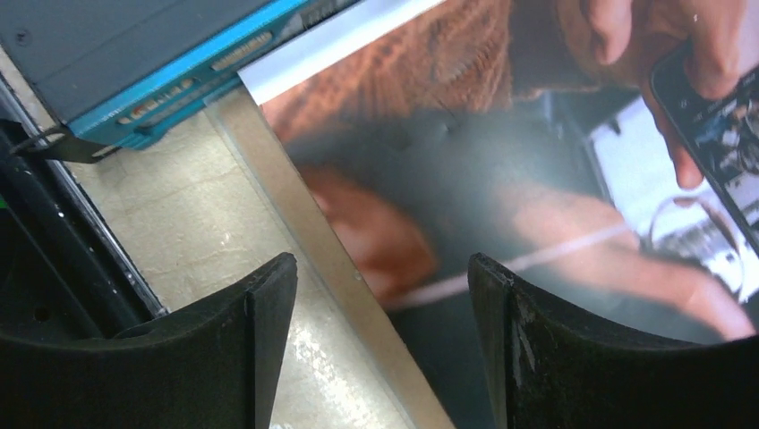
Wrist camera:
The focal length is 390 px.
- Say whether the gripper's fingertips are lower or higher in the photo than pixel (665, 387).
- higher
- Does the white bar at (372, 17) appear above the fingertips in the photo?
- yes
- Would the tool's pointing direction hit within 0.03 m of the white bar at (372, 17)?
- no
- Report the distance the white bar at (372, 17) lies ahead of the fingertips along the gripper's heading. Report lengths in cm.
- 9.4 cm
